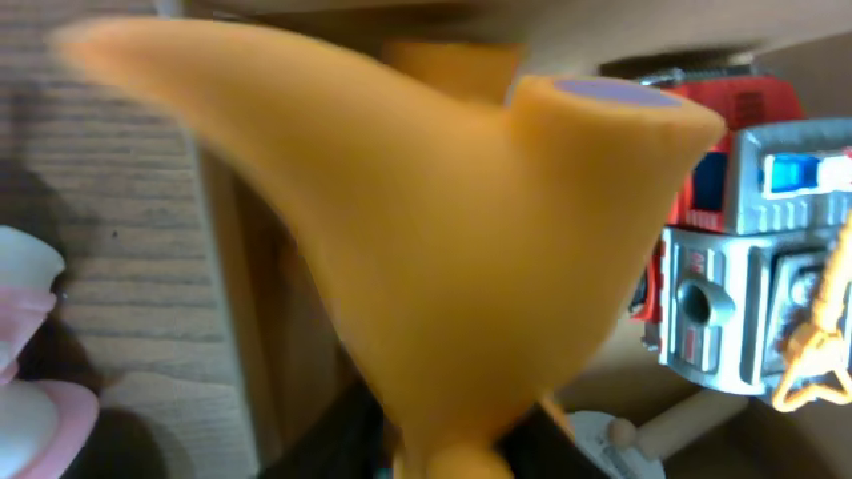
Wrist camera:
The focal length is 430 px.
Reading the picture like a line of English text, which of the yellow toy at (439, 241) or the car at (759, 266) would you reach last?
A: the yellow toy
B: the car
B: the car
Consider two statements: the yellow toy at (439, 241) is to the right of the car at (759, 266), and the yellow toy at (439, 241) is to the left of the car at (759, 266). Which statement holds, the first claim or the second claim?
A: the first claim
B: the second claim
B: the second claim
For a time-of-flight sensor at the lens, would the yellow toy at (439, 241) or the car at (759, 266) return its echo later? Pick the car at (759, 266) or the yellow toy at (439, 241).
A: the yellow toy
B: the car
B: the car
